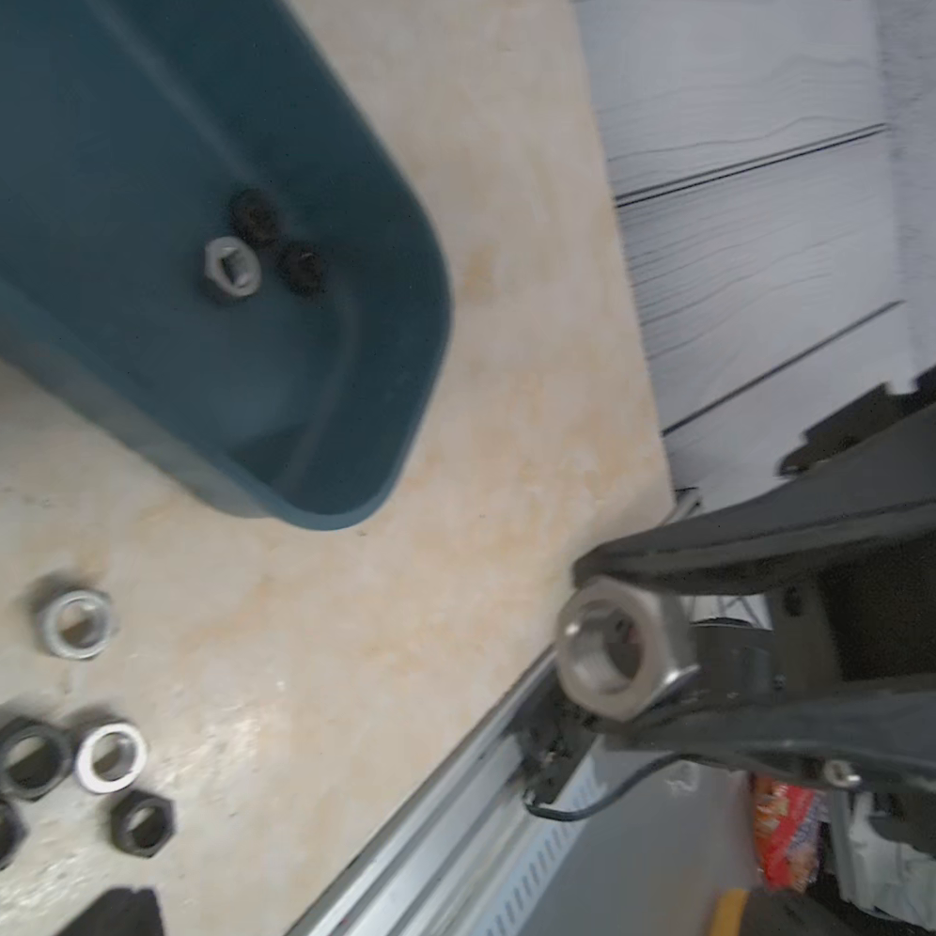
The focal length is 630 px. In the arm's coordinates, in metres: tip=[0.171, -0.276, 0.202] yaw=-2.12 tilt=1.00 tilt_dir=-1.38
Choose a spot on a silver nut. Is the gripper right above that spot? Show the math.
Silver nut: pixel (616, 650)
Going straight down, the gripper lands at: (26, 758)
Gap right in the picture ~ 0.036 m
Gap up in the picture ~ 0.036 m
Picture right, in the arm's axes = (cos(yaw), sin(yaw)) = (cos(-2.12), sin(-2.12)) = (-0.522, -0.853)
Picture up, in the arm's axes = (-sin(yaw), cos(yaw)) = (0.853, -0.522)
Move = gap right * picture right + gap up * picture up = 0.036 * (-0.522, -0.853) + 0.036 * (0.853, -0.522) = (0.012, -0.049) m
New position = tip + move = (0.171, -0.276) + (0.012, -0.049) = (0.183, -0.325) m
Distance to move = sqrt(0.012**2 + (-0.049)**2) = 0.050 m
Lined up (within 0.02 m)? 0.050 >= 0.02, so no
